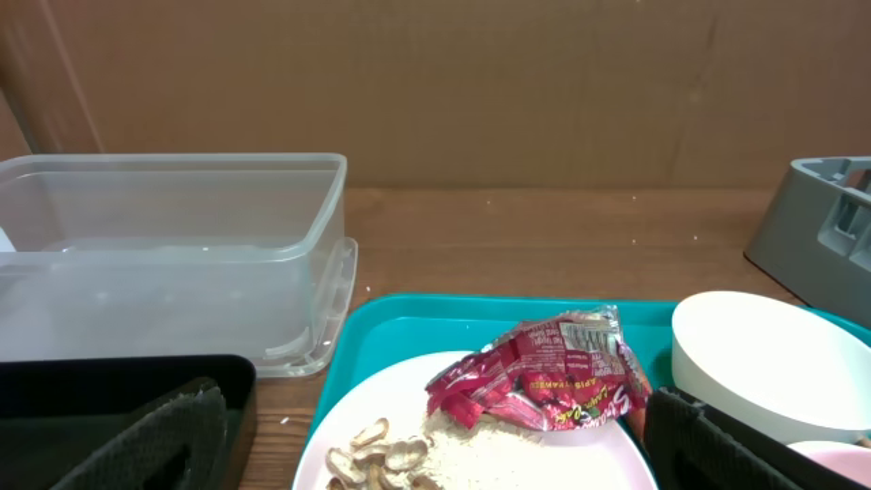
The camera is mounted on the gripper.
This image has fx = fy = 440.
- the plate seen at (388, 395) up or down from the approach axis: down
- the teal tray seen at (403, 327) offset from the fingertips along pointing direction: 8.8 inches
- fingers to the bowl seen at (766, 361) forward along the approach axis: 5.8 inches
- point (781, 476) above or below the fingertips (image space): below
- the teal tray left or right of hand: left
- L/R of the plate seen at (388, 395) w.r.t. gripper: left
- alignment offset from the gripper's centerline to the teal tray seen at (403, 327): 1.1 inches to the left, 5.7 inches down
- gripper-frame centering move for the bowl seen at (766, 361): 8.2 inches to the right, 4.5 inches down
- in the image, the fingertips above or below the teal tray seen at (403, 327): below
